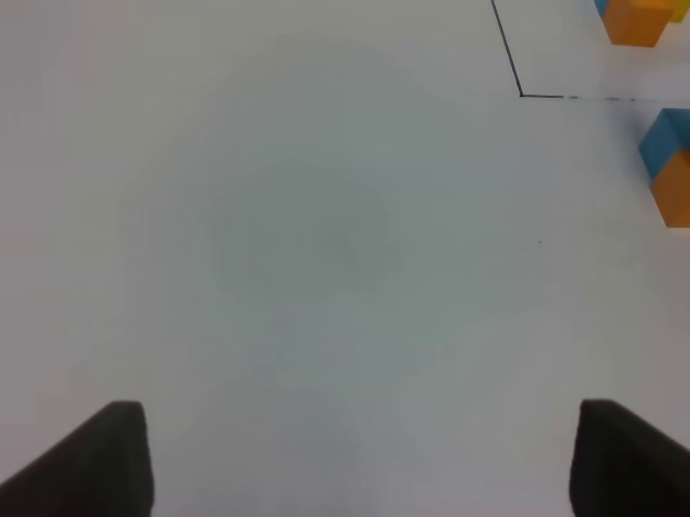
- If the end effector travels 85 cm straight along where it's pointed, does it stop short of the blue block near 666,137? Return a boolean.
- False
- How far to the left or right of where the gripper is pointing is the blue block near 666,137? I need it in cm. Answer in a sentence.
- To line the gripper up with the blue block near 666,137, it needs to move 22.6 cm right.
